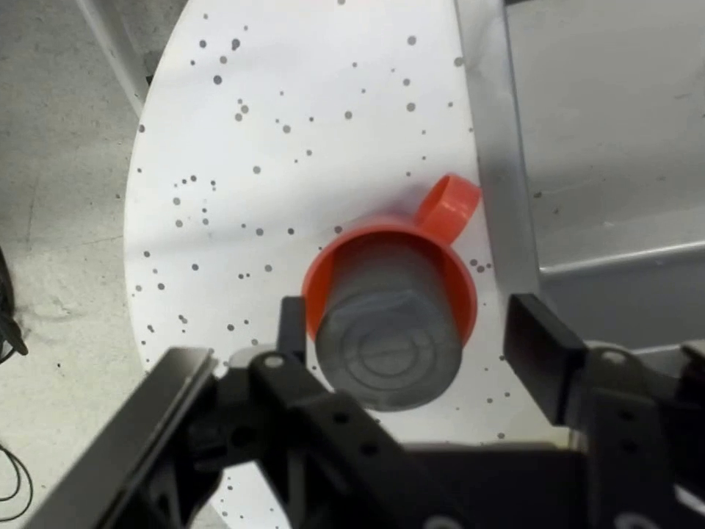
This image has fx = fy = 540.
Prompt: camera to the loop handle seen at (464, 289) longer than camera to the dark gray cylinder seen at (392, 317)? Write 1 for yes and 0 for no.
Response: 1

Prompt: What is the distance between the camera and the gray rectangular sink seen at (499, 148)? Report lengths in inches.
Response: 7.3 inches

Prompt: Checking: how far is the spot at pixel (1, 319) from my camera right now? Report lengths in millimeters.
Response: 829 millimeters

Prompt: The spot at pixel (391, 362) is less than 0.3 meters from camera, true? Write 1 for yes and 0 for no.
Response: 1

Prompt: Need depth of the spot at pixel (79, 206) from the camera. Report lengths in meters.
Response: 0.818 meters

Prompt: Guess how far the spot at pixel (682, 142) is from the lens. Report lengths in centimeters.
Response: 24.1 centimeters

